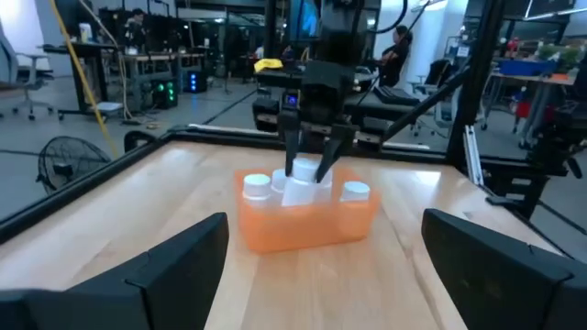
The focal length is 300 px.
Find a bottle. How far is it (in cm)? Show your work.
Position in the image: (258, 181)
Edges: (243, 190), (270, 190)
Apparent span = 270 − 243 = 27 px
True span ≈ 3.5 cm
Depth = focal length × true span / apparent span = 300 × 3.5 / 27 = 38.9 cm
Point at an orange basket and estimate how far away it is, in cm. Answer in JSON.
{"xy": [280, 228], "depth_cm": 35.9}
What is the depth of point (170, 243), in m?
0.08
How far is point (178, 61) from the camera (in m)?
4.38
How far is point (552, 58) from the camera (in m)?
3.64
